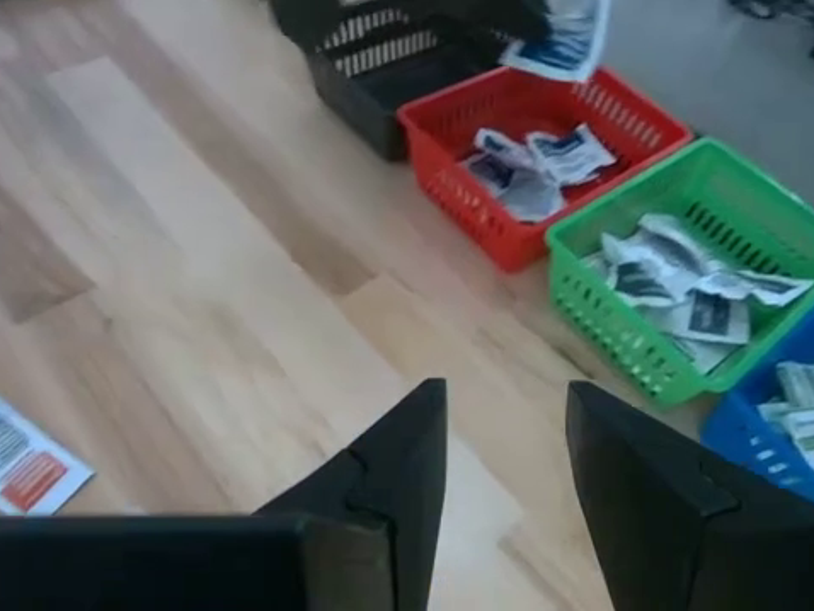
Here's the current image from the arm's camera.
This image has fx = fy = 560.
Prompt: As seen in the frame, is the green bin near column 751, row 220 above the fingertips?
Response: Yes.

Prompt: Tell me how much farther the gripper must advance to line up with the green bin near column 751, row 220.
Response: 0.244 m.

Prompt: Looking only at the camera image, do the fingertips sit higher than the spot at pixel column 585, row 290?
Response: No.

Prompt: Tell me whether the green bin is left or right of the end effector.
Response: Right.

